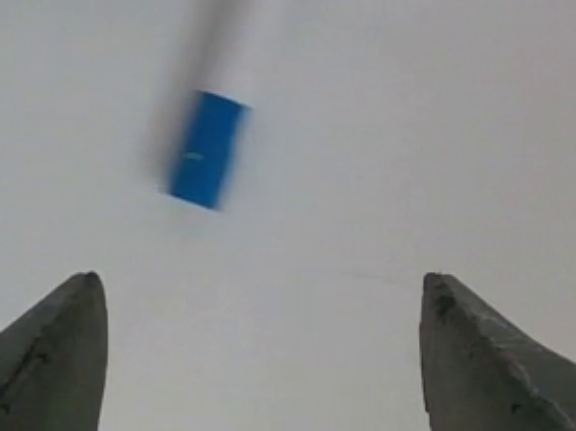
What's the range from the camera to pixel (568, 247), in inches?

11.7 in

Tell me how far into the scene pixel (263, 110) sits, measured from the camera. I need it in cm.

26.9 cm

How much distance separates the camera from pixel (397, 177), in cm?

28.1 cm

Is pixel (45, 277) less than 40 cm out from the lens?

Yes

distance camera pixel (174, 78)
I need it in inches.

10.3 in

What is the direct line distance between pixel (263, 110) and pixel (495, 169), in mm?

80 mm

